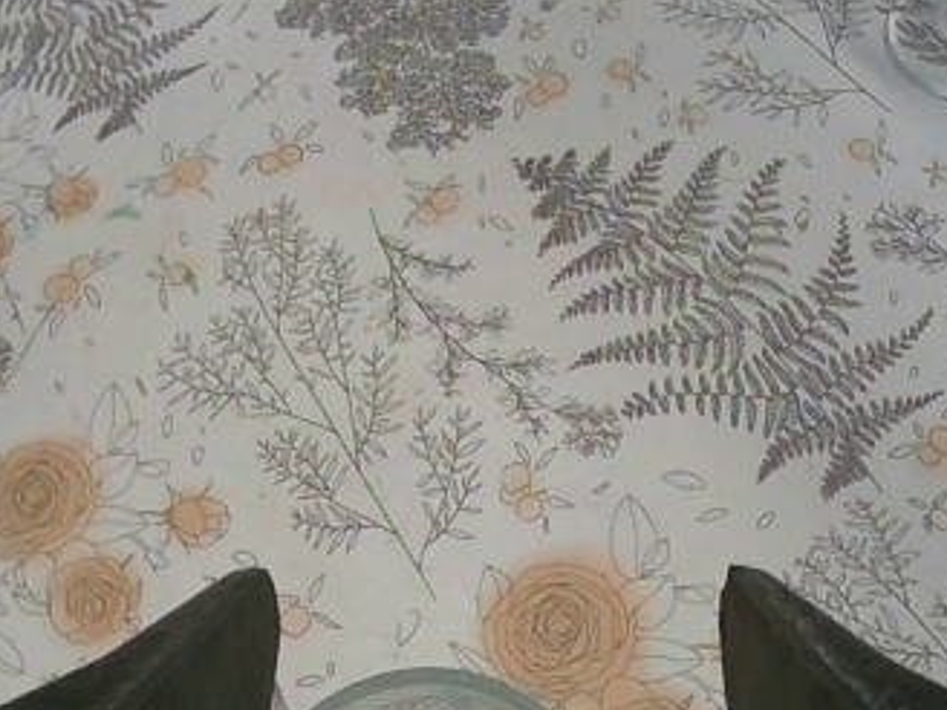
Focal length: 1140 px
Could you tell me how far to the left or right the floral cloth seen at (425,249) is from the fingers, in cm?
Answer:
2.6 centimetres to the left, approximately.
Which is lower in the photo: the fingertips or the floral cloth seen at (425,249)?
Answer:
The fingertips are lower in the photo.
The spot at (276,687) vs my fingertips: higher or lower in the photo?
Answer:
The spot at (276,687) is lower in the photo.
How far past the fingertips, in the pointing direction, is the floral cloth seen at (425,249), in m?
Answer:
0.212 metres more.
